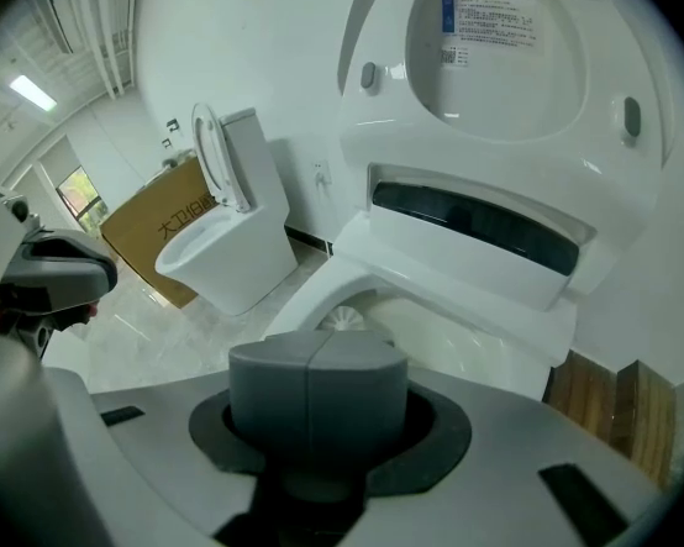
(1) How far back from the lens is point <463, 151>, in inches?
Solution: 6.4 in
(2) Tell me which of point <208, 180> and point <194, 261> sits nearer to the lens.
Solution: Point <194, 261>
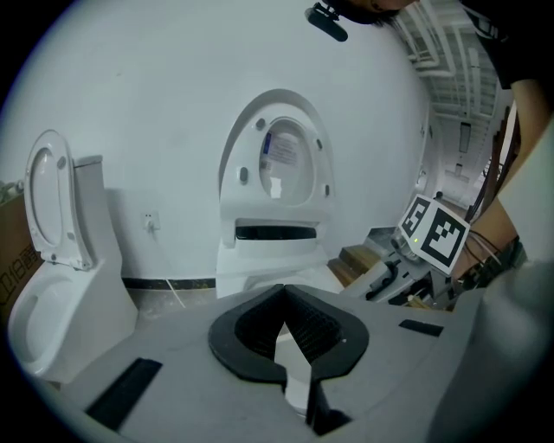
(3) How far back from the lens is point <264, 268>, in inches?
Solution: 15.2 in
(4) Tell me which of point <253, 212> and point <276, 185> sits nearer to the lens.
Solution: Point <253, 212>
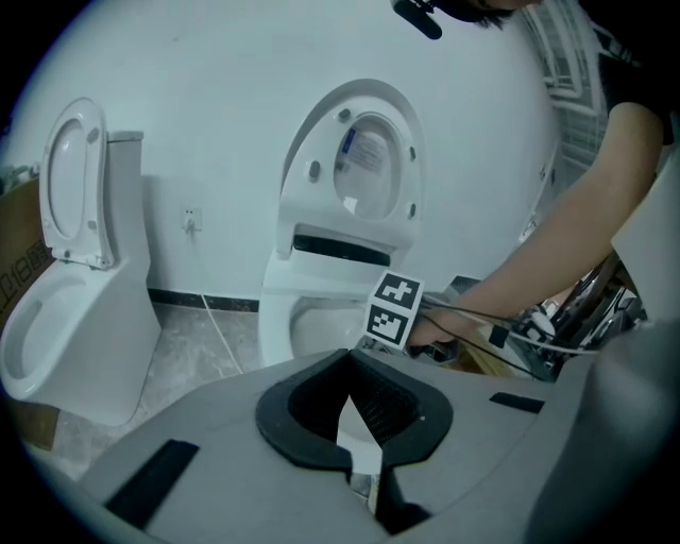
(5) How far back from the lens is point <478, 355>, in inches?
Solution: 26.7 in
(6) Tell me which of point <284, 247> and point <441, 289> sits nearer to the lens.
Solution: Point <284, 247>
